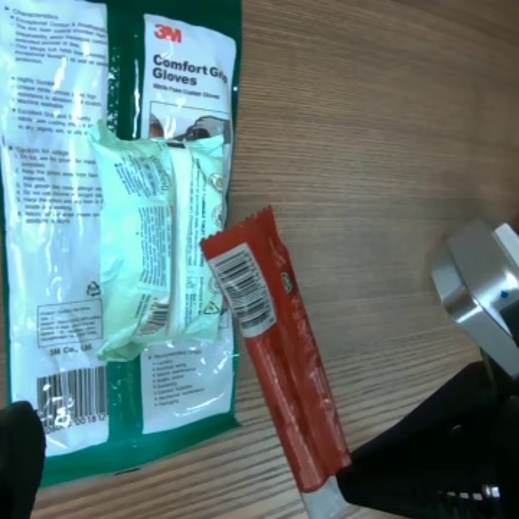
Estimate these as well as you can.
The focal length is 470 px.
From the camera's view, is it false that the green packet at x=160, y=173 is to the right of the gripper?
yes
Measuring the gap starting at the green packet at x=160, y=173 and ending at the gripper, which direction would the ruler point, from the camera's view, right or left?
right
